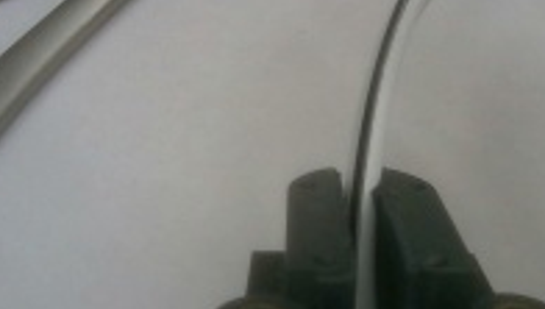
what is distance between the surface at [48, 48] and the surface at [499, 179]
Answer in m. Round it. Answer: 0.13 m
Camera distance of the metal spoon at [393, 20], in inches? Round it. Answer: 7 in
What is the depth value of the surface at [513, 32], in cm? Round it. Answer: 17 cm
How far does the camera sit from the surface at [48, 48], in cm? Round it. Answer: 18 cm
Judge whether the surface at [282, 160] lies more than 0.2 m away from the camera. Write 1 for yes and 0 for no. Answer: 0
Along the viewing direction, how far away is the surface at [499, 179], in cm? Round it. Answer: 15 cm
